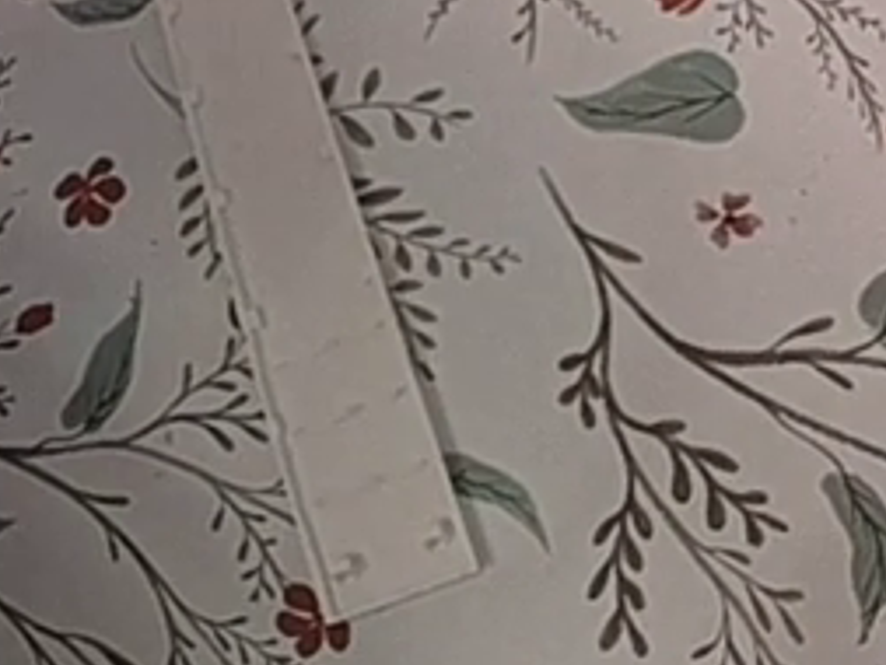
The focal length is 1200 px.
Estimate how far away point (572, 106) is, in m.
0.219
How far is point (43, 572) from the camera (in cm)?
23.0
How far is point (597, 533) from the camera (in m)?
0.199
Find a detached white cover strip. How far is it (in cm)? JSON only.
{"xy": [376, 509], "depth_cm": 20.9}
